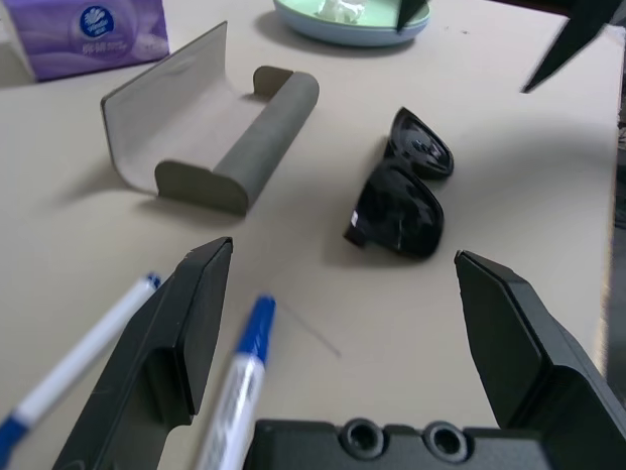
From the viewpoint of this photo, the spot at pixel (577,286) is two hundred twenty-eight millimetres away.
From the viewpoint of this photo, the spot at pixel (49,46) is three hundred nineteen millimetres away.
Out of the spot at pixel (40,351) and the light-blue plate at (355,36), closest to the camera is the spot at pixel (40,351).
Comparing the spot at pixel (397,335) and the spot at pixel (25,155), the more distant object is the spot at pixel (25,155).
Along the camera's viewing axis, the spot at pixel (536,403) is eighty-three millimetres out.
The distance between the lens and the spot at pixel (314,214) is two hundred fifty-one millimetres.
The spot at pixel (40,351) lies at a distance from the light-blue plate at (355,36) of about four hundred fourteen millimetres.
